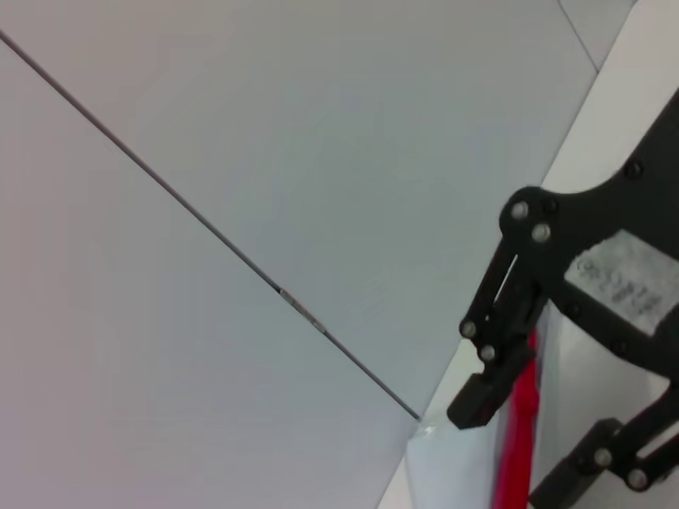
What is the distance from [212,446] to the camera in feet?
1.25

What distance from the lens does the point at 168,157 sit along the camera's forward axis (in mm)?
365

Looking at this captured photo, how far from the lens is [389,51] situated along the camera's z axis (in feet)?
1.52

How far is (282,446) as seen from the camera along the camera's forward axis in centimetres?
40.8

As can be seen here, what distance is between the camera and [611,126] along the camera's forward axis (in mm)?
570

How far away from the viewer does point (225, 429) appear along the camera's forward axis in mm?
385

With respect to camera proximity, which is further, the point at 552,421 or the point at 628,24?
the point at 628,24

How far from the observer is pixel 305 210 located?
420mm

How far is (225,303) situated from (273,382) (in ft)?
0.20

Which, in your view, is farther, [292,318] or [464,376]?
[464,376]

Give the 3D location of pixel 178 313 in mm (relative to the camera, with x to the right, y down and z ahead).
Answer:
(-87, 32, 368)

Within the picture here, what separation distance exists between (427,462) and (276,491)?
0.11m

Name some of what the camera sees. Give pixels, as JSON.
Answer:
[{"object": "zipper", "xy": [515, 431]}]

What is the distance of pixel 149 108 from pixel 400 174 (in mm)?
189

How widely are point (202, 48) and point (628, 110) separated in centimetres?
38.5

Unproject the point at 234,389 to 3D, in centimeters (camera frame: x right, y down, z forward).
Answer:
(-5.8, 8.0, 38.9)

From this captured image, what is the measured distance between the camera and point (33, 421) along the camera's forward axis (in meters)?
0.32
